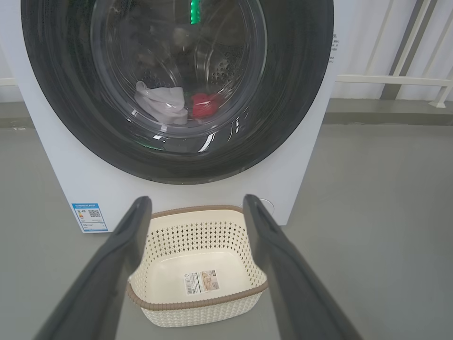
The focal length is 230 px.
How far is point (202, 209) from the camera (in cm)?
57.9
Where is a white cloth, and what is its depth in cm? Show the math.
Pixel: (160, 100)
Edge pixels: (135, 99), (184, 107)
Size in the image = √((184 − 135)² + (107 − 99)²) = 50 px
True size ≈ 11.3 cm
Distance from the camera = focal length × true size / size in the image = 230 × 11.3 / 50 = 52.0 cm
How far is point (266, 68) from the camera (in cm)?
41.1
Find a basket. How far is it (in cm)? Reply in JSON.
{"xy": [197, 284], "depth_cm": 56.5}
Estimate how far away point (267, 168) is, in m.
0.552
